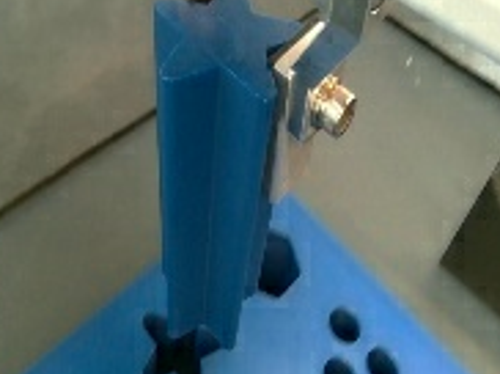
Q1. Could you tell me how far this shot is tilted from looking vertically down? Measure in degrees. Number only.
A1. 47

